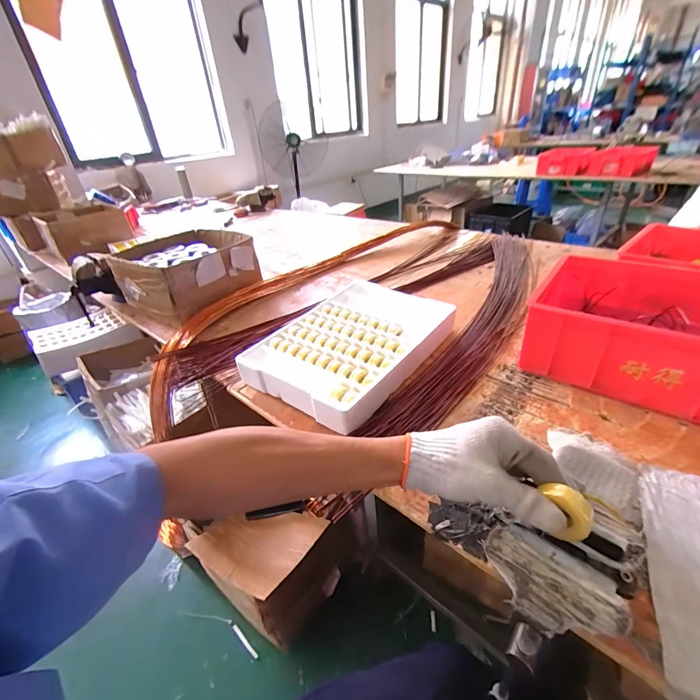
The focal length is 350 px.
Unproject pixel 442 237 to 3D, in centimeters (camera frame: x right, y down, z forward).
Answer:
(37.6, -45.7, 144.6)

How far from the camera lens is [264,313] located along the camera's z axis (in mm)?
1024

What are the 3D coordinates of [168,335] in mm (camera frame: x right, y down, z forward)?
(-494, -40, 966)

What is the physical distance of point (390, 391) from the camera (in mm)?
664

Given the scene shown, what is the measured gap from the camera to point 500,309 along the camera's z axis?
88.5 centimetres

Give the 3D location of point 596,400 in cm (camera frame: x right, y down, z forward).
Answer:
(42.9, 8.8, 61.8)

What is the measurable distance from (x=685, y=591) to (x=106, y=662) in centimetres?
132.8

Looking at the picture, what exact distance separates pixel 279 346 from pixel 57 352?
1438 mm

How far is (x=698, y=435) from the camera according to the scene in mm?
540

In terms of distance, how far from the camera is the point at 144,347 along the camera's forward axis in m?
1.547

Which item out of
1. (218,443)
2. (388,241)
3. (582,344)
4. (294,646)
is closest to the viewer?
(218,443)

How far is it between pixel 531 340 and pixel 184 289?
0.854 metres

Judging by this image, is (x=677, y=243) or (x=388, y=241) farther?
(x=388, y=241)

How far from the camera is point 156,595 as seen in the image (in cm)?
111.2

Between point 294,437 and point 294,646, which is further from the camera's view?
point 294,646

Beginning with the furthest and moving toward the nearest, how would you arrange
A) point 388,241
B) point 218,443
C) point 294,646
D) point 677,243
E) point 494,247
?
point 388,241, point 494,247, point 294,646, point 677,243, point 218,443

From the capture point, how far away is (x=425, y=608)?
40.12 inches

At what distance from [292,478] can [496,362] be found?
53.9cm

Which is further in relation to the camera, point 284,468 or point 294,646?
point 294,646

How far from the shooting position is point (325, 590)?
0.943m

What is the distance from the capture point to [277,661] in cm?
96.8

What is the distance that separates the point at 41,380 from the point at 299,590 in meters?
2.313

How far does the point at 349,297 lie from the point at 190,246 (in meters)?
0.624
